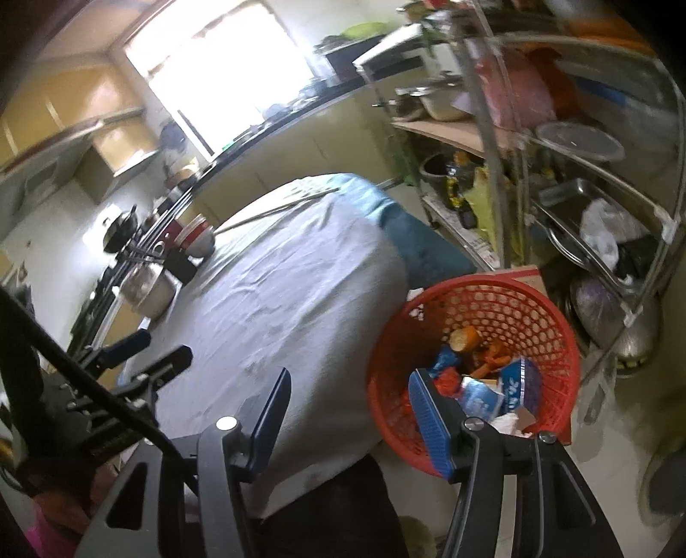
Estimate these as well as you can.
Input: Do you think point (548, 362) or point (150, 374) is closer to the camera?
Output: point (150, 374)
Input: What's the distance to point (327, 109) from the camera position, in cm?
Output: 126.8
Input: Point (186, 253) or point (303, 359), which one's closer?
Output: point (303, 359)
